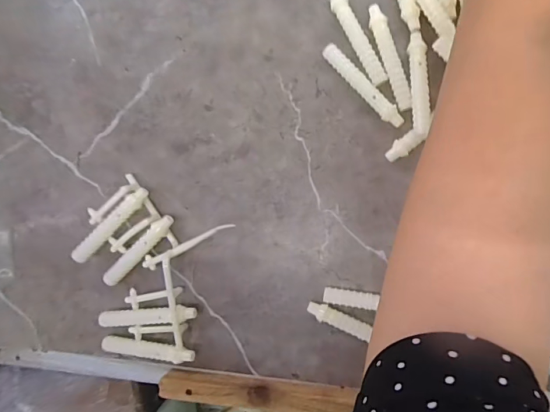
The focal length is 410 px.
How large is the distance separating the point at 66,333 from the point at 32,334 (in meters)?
0.040

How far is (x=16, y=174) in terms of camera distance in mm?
429

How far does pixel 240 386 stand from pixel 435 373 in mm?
258

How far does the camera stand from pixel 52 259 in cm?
42.7

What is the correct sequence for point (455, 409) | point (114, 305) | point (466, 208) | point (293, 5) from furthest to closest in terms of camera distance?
point (114, 305), point (293, 5), point (466, 208), point (455, 409)

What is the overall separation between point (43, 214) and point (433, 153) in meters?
0.381

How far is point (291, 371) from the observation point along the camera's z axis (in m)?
0.391

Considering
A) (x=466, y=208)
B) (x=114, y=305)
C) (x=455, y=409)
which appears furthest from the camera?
(x=114, y=305)

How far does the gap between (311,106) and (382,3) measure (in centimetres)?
10.8

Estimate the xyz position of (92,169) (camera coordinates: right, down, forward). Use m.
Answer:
(-0.182, -0.037, 0.427)

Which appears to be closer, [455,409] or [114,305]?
[455,409]

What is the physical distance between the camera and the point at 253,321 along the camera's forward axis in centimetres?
39.7

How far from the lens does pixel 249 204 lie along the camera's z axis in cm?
39.5

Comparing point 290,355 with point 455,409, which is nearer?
point 455,409

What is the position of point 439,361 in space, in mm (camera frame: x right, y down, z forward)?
(64, 61, 157)

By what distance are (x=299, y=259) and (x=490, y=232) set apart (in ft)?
0.757

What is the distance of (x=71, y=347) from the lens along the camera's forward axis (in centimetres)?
43.2

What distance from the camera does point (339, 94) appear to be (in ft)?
1.230

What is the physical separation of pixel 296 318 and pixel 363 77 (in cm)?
23.0

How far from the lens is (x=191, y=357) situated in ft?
1.270

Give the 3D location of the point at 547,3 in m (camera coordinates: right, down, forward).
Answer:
(0.131, -0.098, 0.190)

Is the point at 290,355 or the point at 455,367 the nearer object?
the point at 455,367

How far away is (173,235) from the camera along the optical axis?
1.351 ft
